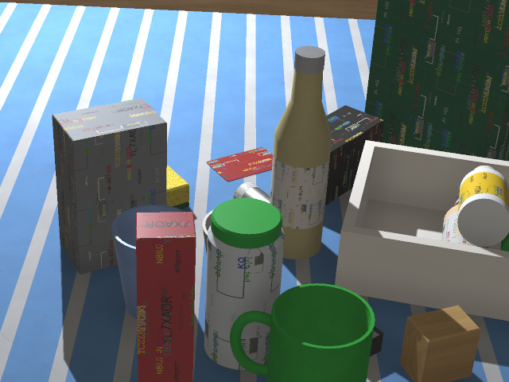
Q: How much is the distance from pixel (347,363) to the block seen at (440,345)?
A. 5.6 cm
B. 11.6 cm
C. 24.1 cm
D. 50.2 cm
A: B
Q: Estimate the distance between the camera and the box seen at (106,174).
A. 59.4 cm
B. 164.4 cm
C. 273.6 cm
D. 98.8 cm
A: D
Q: The bottle seen at (302,158) is how far from the camera?
A. 184.8 cm
B. 101.1 cm
C. 337.7 cm
A: B
Q: the depth at the block seen at (440,345)?
A. 45.7 cm
B. 172.1 cm
C. 88.7 cm
D. 333.9 cm
A: C
Q: 40 cm — is the mug seen at (312,325) closer than that to the camera?
A. Yes
B. No
A: B
